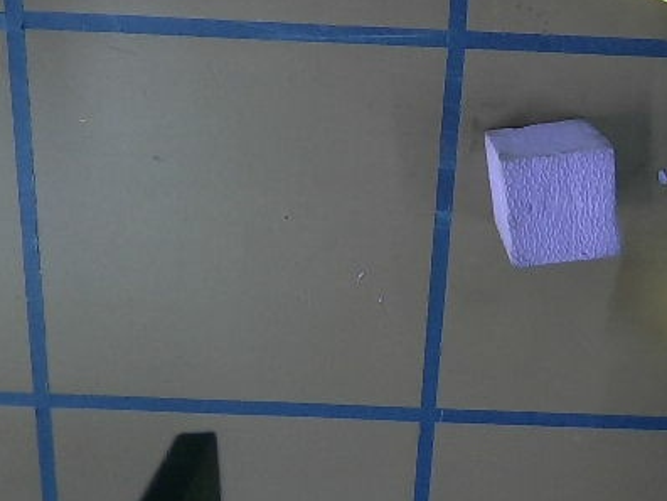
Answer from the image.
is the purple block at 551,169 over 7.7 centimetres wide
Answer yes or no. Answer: no
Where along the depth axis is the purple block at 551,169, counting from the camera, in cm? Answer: 39.3 centimetres
